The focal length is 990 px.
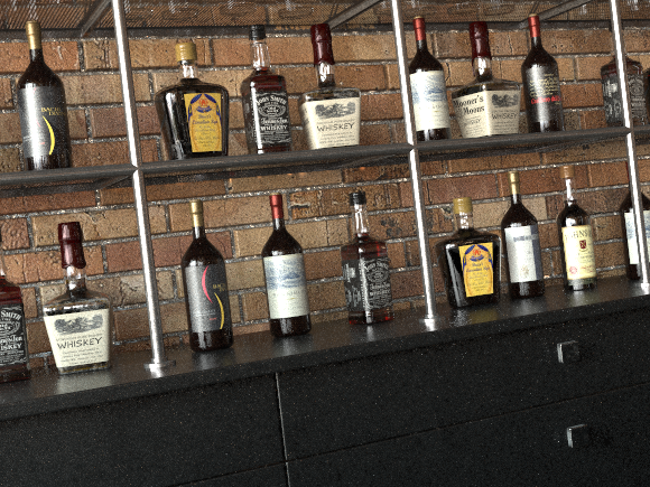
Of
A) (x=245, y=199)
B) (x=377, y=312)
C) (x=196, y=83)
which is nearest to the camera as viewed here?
(x=196, y=83)

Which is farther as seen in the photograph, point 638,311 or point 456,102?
point 456,102

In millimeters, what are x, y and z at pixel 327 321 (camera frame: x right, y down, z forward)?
(7, 180, 2286)

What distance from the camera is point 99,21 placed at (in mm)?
2000

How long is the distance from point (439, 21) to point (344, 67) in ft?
0.94

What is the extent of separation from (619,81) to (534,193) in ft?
1.39

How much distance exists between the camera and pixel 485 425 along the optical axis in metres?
1.91

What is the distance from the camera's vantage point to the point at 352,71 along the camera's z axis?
236 centimetres

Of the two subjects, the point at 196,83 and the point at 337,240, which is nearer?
the point at 196,83

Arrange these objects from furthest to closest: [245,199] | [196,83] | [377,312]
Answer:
1. [245,199]
2. [377,312]
3. [196,83]

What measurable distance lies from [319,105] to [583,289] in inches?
30.8

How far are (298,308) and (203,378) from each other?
416 mm

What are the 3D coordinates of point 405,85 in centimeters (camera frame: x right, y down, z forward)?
(16, -32, 200)

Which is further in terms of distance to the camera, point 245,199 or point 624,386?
point 245,199

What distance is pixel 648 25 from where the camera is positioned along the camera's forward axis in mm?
2724

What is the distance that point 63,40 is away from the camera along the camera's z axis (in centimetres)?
212

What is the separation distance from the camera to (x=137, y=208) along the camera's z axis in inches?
70.1

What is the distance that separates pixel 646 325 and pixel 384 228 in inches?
25.6

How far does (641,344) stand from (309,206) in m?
0.80

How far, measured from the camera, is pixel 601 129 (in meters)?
2.20

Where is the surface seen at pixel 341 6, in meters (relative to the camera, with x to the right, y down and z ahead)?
(0.04, -0.52, 2.16)

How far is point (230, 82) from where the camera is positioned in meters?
2.24

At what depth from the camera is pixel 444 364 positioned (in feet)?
6.16
